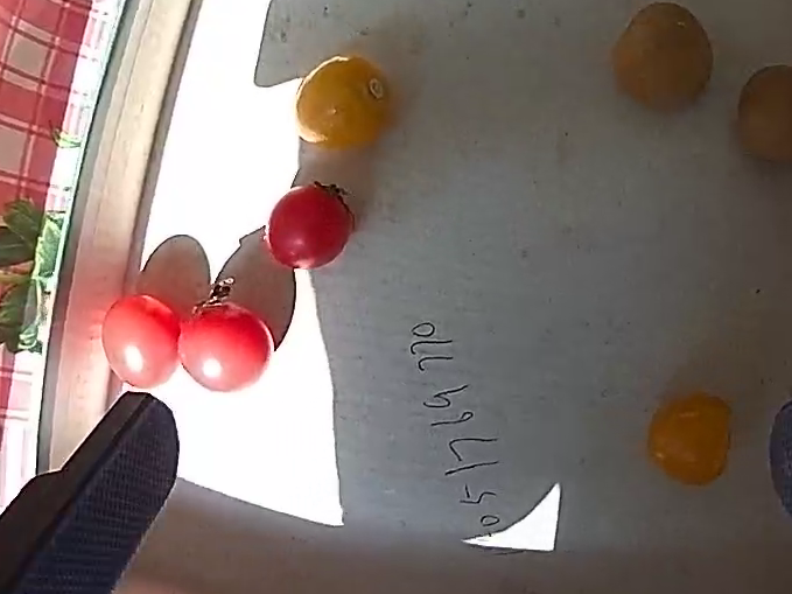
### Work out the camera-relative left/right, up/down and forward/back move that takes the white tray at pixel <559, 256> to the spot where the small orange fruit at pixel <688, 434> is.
Right: 3.0 cm, down: 4.2 cm, back: 2.1 cm.

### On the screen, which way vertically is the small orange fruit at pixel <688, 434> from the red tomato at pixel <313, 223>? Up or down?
Down.

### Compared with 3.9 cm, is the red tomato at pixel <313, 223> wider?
No.

